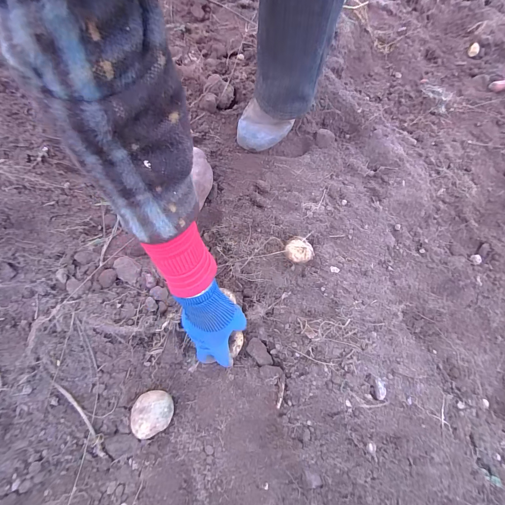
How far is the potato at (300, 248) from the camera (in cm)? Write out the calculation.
Opposite edges: (283, 253), (314, 253)
Real span ≈ 5.6 cm
Span in pixels = 314 - 283 = 31 px
Focal length ≈ 280 px
Depth = focal length × real span / span in pixels = 280 × 5.6 / 31 = 50.6 cm
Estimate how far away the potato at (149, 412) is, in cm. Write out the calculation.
Opposite edges: (151, 390), (151, 437)
Real span ≈ 7.3 cm
Span in pixels = 437 - 390 = 47 px
Depth = focal length × real span / span in pixels = 280 × 7.3 / 47 = 43.5 cm
